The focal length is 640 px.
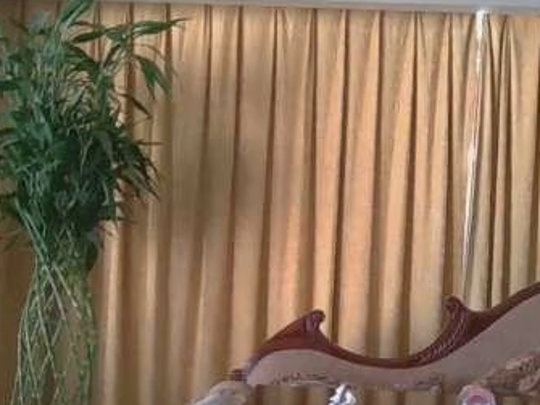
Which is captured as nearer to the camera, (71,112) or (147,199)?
(71,112)

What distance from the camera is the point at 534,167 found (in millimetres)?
3121

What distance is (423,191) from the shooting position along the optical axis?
311.1 cm

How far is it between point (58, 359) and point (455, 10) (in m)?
2.423

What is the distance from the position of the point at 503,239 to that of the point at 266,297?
4.000ft

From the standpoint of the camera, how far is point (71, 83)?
2.719 meters

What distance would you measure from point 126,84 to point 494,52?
1832 mm

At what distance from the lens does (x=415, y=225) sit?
3.100 meters

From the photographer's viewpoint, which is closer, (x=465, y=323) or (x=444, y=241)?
(x=465, y=323)

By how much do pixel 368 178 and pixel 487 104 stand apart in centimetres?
68.9

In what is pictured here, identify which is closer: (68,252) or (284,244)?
(68,252)

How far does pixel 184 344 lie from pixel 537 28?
2364 millimetres

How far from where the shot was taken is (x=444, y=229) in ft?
10.054

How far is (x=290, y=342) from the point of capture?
8.399 ft

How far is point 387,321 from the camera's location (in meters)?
3.072

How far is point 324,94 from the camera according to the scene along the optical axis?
3216mm

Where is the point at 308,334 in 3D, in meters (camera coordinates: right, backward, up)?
(0.160, -2.569, -0.545)

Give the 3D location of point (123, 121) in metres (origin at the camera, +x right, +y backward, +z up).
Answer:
(-0.726, -3.292, 0.393)

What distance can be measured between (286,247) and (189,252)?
1.598ft

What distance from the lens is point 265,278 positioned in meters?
3.183

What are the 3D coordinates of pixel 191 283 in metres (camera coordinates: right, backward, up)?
(-0.393, -3.203, -0.409)
